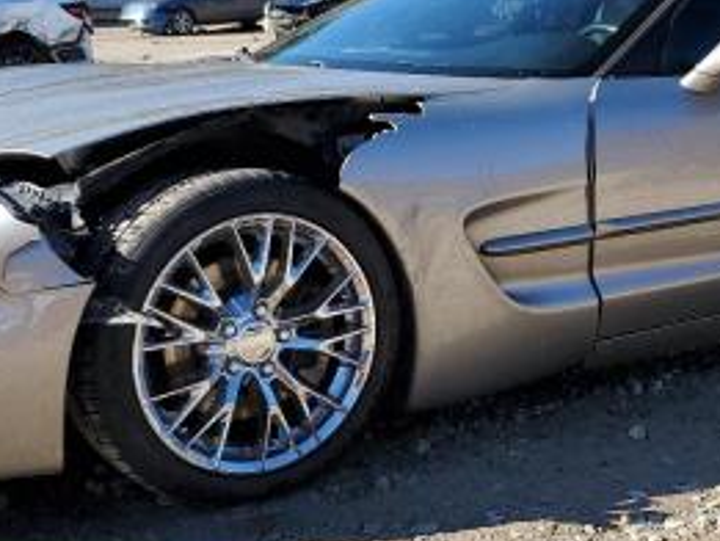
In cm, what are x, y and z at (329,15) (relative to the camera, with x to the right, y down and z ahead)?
(-10, -82, 449)

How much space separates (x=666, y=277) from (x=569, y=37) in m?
0.70

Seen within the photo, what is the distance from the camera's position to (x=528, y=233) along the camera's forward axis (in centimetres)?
338

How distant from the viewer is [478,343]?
11.1 feet

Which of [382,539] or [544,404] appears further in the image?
[544,404]

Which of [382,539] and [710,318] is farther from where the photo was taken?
[710,318]

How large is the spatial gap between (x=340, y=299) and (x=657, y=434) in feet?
3.09

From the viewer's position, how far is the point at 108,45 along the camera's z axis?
26040 millimetres

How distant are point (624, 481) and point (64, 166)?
1474 mm

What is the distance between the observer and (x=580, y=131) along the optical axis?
345cm

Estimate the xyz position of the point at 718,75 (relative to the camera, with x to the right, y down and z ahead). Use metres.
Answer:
(0.93, -0.50, 3.58)

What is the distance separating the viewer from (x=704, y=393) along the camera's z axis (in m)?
3.86

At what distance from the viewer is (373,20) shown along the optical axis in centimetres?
426

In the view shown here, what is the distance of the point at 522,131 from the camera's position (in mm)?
3389

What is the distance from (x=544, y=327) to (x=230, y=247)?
82cm

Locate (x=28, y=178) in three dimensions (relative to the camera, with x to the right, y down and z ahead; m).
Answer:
(-0.75, -0.21, 3.20)

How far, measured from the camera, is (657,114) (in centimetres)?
355

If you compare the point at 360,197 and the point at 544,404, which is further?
the point at 544,404

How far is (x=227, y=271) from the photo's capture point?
316cm

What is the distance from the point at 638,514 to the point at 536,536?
262mm

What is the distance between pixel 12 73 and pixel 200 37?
25.4 metres
